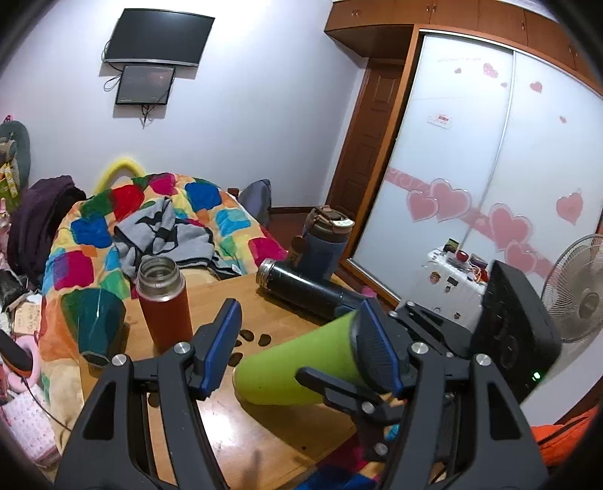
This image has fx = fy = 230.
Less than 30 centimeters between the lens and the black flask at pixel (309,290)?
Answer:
No.
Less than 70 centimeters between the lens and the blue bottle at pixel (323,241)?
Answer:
Yes.
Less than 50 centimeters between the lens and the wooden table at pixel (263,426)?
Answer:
Yes.
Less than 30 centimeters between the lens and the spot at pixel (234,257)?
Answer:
No.
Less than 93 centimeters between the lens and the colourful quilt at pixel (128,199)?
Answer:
Yes.
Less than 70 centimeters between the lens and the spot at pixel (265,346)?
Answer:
Yes.
